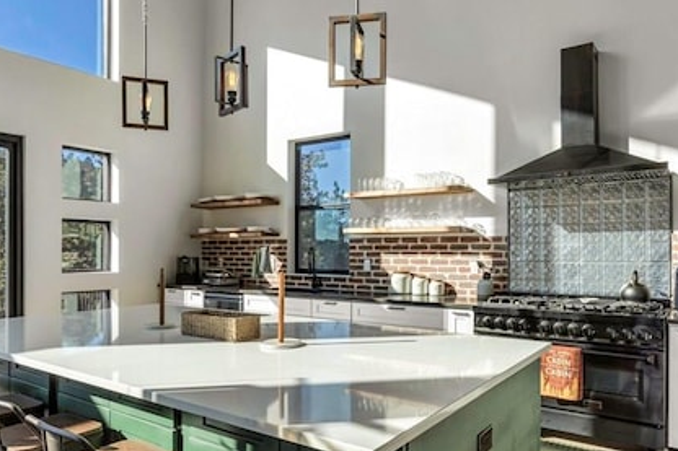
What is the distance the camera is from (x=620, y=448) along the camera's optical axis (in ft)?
11.0

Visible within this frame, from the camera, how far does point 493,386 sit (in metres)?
1.66

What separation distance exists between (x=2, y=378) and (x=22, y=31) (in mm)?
3708

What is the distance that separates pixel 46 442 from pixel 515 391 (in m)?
1.58

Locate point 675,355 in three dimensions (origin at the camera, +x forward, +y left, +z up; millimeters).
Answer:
(3058, -2005, -776)

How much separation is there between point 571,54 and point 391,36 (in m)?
1.74

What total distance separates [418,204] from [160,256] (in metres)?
3.06

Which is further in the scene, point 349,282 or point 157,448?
point 349,282

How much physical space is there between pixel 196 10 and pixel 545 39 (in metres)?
4.25

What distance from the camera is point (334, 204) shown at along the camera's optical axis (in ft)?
18.3

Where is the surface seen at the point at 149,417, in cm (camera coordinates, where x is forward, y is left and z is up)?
(192, 67, -68)

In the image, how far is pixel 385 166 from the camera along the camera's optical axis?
5095 mm

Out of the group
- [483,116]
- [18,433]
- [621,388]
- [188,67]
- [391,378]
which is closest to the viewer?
[391,378]

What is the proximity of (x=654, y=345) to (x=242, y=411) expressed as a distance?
2.77 m

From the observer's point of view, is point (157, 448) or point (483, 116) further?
point (483, 116)

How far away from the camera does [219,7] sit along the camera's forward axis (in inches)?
263

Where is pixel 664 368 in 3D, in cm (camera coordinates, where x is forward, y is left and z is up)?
(309, -195, -86)

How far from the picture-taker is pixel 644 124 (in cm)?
382

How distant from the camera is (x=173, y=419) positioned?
72.0 inches

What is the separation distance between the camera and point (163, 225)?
6256mm

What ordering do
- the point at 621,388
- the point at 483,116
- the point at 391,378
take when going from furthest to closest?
the point at 483,116 > the point at 621,388 > the point at 391,378

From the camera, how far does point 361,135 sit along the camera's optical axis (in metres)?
5.28

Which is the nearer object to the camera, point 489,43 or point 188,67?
point 489,43
